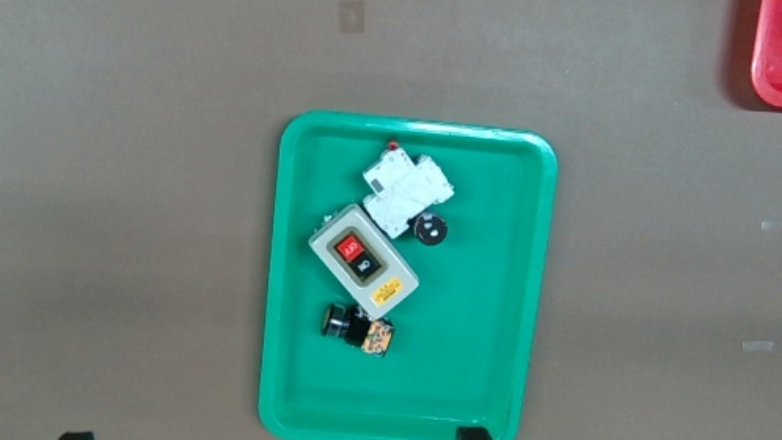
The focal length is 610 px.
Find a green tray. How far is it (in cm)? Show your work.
Location: (449, 373)
Edges: (271, 272), (537, 297)
Size in the image = √((537 - 271)² + (297 - 272)²) = 267 px
Actual size ≈ 26.1 cm
Distance = focal length · actual size / size in the image = 610 · 26.1 / 267 = 59.6 cm
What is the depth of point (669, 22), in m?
0.576
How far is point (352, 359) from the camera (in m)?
0.627
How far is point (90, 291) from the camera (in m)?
0.619
